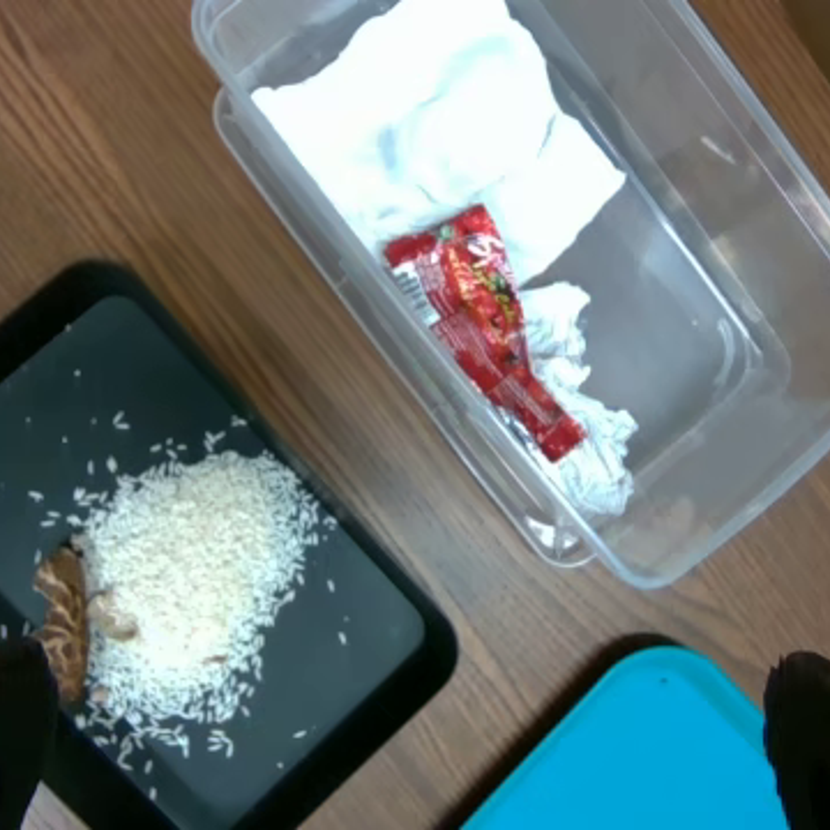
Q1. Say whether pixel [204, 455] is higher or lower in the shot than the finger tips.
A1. higher

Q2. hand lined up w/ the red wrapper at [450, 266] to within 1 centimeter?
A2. nope

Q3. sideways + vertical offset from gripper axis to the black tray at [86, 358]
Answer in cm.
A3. 16.9 centimeters left, then 6.8 centimeters down

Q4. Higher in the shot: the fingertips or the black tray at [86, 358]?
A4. the black tray at [86, 358]

